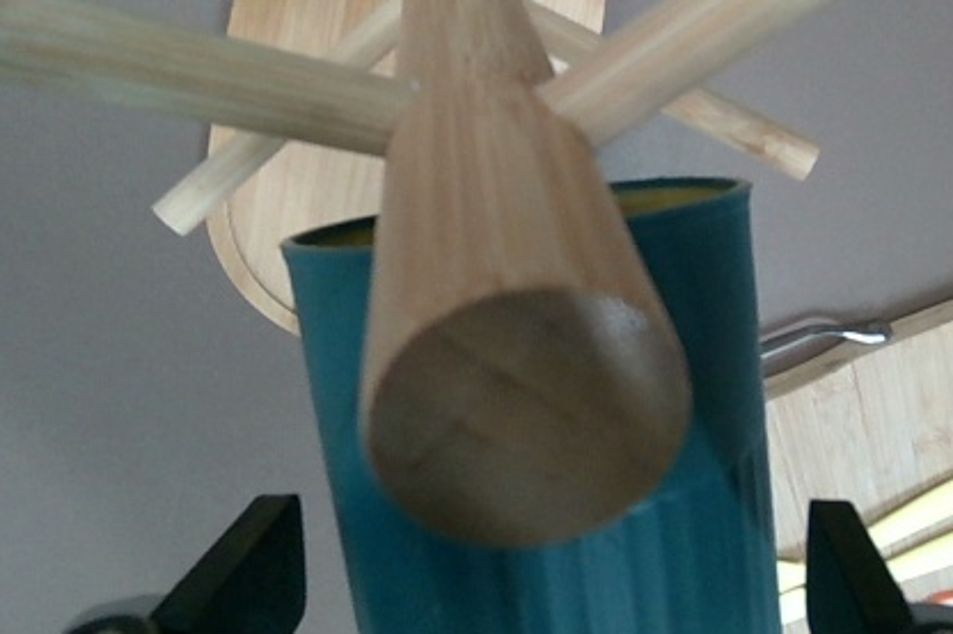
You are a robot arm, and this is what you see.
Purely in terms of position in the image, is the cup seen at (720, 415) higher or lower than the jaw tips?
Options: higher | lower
higher
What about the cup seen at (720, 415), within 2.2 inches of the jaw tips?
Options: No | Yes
No
